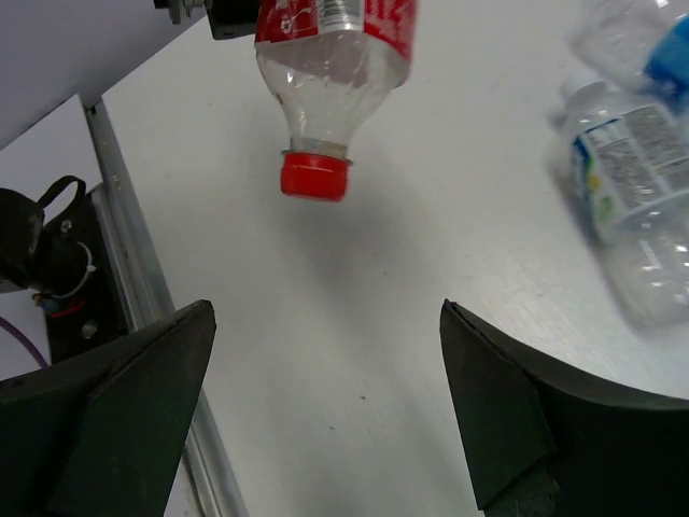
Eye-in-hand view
[request] How far is the red-labelled bottle seen at (334, 43) from where the picture was taken?
[reply] Approximately 16.3 centimeters
[request] How far is the spot at pixel (371, 251) from where the picture was taken?
[reply] Approximately 38.2 centimeters
[request] How far is the spot at pixel (145, 183) from where the picture was taken?
[reply] Approximately 51.0 centimeters
[request] How far is the spot at pixel (524, 302) from where the picture was taken?
[reply] Approximately 32.5 centimeters
[request] How far is the spot at pixel (165, 459) from where the picture was taken?
[reply] Approximately 11.1 centimeters
[request] How far is the spot at pixel (664, 72) from where the picture was taken?
[reply] Approximately 31.3 centimeters
